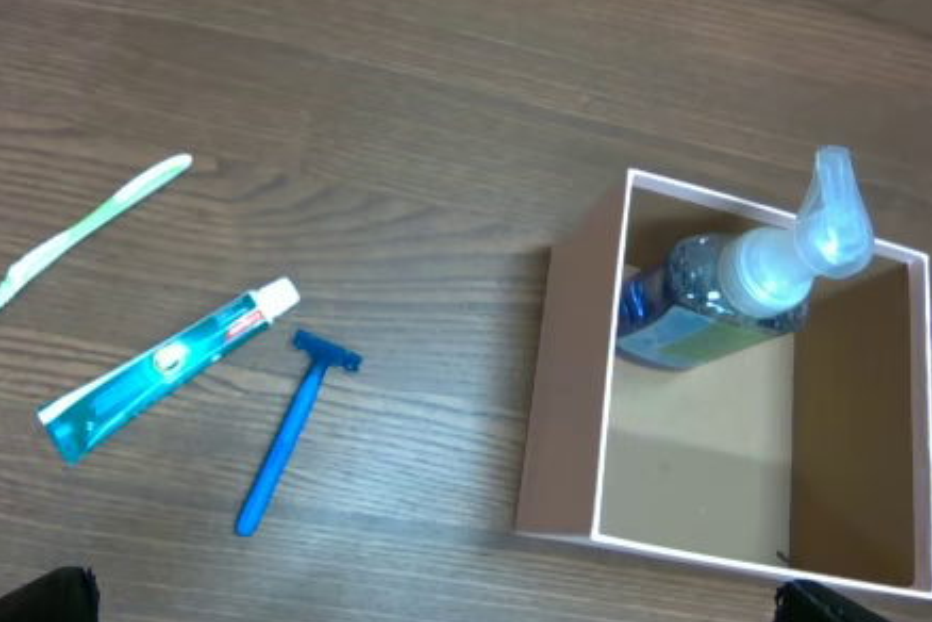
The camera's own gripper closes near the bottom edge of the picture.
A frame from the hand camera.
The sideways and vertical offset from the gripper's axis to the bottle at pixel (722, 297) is 14.0 cm right and 5.0 cm down.
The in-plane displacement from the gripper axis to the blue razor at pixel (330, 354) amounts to 6.0 cm left and 9.6 cm down.
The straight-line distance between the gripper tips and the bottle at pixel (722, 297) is 29.0 cm.
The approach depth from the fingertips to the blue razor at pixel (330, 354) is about 28.0 cm.
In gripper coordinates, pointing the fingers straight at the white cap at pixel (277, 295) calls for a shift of 8.8 cm left and 6.3 cm down.
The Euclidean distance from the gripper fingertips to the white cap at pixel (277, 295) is 30.6 cm.
